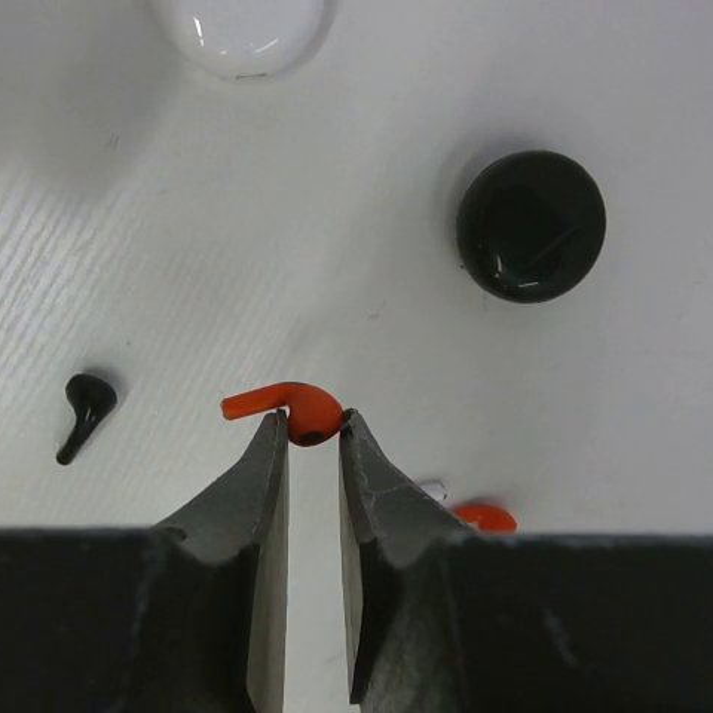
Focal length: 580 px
how far the small red stemmed plastic earbud at pixel (315, 415) from the glossy black round puck at pixel (529, 223)
A rough figure will do.
Answer: 10 cm
Teleop here, how wide is the glossy black round puck so I can set the jaws? A rough figure will do.
Answer: 5 cm
What's the z-distance of the glossy black round puck from the camera? A rough figure will do.
Answer: 18 cm
What's the depth of the small red stemmed plastic earbud at pixel (315, 415) in this frame? A rough figure will do.
Answer: 14 cm
